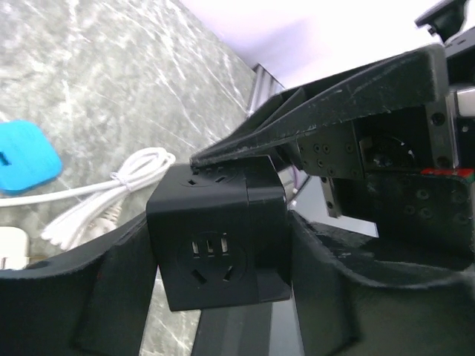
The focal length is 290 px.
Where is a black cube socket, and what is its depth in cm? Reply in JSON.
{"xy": [220, 229], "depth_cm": 12.1}
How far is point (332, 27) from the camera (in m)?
0.594
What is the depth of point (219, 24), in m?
0.621
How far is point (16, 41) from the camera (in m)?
0.324
